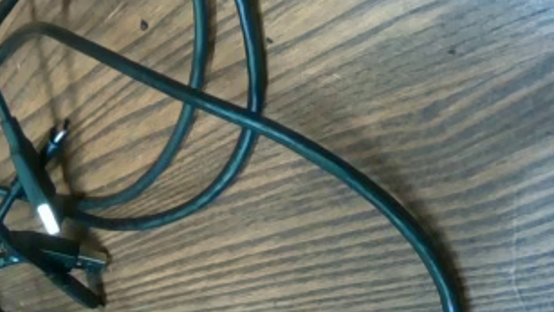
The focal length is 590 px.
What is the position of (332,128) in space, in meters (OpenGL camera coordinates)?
(0.015, 0.007, -0.166)

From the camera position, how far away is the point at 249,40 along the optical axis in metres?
0.169

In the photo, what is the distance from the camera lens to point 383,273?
17.1cm

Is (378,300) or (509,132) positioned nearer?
(509,132)

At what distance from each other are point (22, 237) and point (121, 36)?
0.096 meters

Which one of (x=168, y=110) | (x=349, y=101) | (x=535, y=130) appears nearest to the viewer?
(x=535, y=130)

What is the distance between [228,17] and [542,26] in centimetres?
8.3

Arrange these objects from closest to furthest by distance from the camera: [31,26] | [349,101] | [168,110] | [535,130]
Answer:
[535,130] → [349,101] → [168,110] → [31,26]

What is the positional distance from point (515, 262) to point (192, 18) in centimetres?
11.3

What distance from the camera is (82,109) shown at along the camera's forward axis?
22.5 centimetres

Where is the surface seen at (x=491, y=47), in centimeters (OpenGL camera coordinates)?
(4.7, 2.4, -13.8)

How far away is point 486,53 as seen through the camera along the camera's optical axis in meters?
0.139

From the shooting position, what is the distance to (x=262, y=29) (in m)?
0.169

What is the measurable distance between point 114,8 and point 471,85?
121 millimetres

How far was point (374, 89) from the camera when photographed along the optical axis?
15.6 cm

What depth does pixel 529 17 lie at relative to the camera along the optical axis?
132mm

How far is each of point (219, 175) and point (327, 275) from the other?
0.046 m

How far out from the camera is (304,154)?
0.164 metres

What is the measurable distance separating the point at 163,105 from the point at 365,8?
0.264 feet

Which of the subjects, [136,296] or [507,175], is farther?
[136,296]

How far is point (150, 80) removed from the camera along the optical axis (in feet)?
0.609

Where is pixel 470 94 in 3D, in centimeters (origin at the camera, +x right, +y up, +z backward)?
(4.4, 1.4, -14.3)

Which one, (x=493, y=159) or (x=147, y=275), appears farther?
(x=147, y=275)
